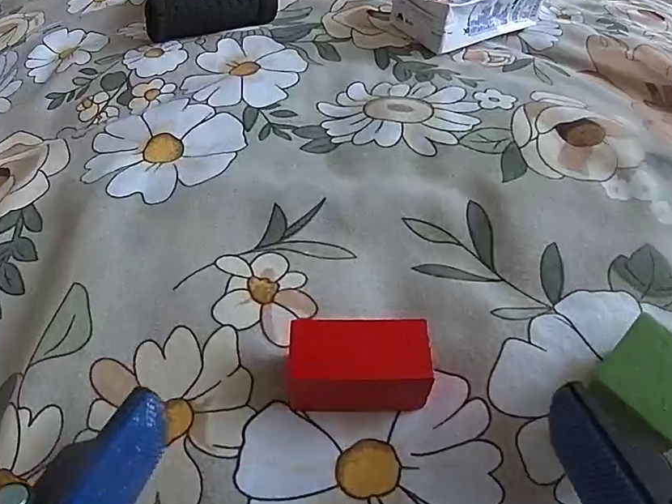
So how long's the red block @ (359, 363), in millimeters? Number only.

40

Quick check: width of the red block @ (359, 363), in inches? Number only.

1.0

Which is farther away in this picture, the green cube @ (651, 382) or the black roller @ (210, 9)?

black roller

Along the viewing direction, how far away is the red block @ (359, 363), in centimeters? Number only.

13.2

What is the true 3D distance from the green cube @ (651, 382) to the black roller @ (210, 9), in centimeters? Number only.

30.8

